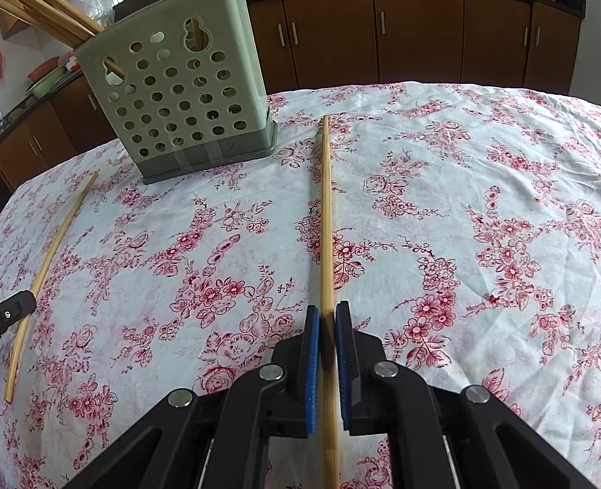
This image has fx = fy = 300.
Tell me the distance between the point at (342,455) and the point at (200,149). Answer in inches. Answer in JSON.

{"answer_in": 9}

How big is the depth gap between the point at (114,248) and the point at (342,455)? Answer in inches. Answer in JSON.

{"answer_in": 4}

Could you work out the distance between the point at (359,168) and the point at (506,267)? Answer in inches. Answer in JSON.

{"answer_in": 5}

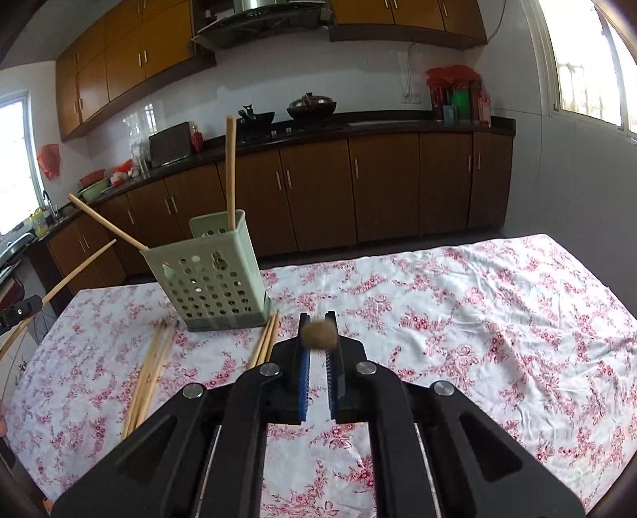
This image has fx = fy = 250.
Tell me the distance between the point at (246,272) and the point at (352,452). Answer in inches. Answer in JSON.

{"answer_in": 9}

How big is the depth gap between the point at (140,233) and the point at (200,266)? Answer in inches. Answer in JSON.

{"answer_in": 48}

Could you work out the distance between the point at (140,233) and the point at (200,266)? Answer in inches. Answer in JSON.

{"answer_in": 66}

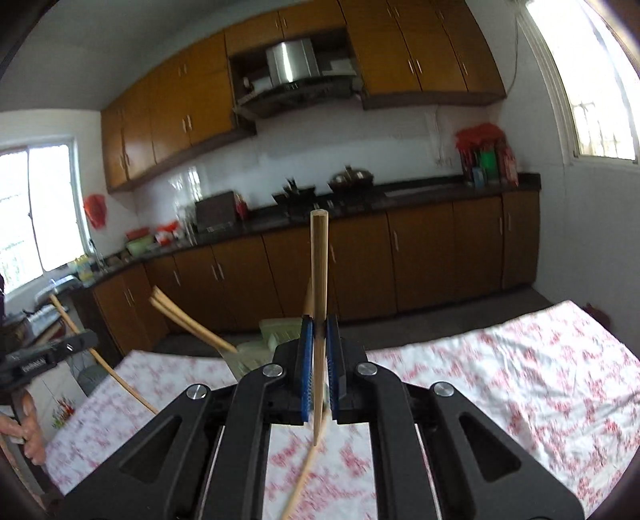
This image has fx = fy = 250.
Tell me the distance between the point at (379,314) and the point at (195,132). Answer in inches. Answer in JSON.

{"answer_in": 73}

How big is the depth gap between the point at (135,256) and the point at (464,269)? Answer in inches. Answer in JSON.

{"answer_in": 19}

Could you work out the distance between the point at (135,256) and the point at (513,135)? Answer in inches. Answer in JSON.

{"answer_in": 134}

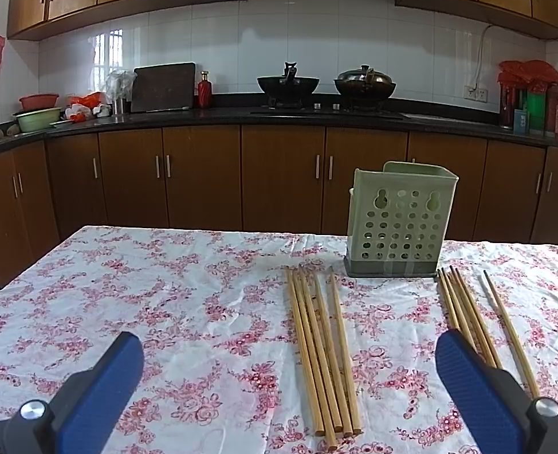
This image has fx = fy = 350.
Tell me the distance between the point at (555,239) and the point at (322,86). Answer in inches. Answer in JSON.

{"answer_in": 65}

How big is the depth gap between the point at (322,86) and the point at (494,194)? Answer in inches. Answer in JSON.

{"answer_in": 17}

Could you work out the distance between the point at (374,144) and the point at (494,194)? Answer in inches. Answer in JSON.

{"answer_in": 27}

